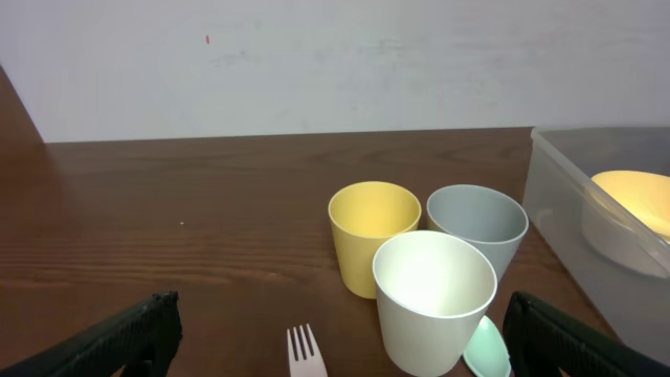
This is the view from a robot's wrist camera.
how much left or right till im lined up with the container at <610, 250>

Looks like 0.204 m right.

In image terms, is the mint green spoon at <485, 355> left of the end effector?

nope

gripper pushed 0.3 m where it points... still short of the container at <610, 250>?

nope

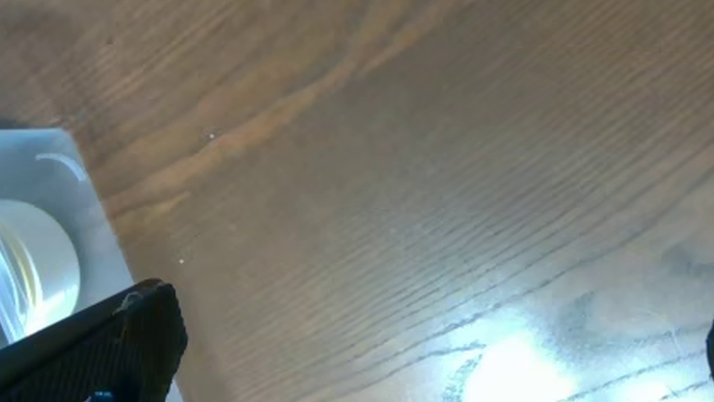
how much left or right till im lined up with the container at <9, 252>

Looks like 0.218 m left.

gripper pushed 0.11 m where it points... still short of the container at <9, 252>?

yep

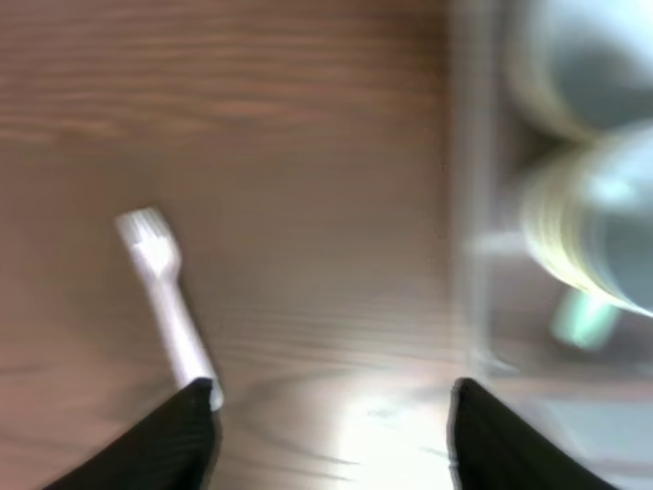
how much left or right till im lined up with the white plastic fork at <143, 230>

Looks like 0.138 m left.

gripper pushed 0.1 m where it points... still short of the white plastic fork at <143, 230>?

yep

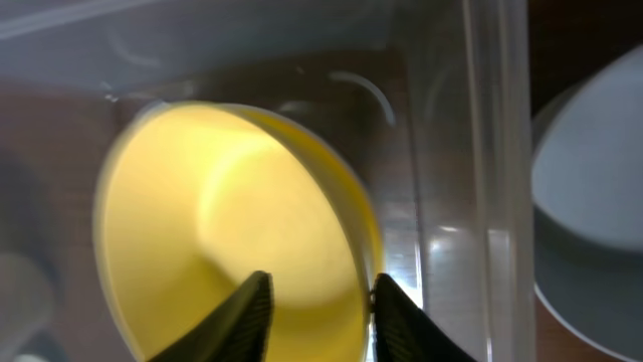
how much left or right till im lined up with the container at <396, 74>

Looks like 0.036 m right.

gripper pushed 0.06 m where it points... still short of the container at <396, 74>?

yep

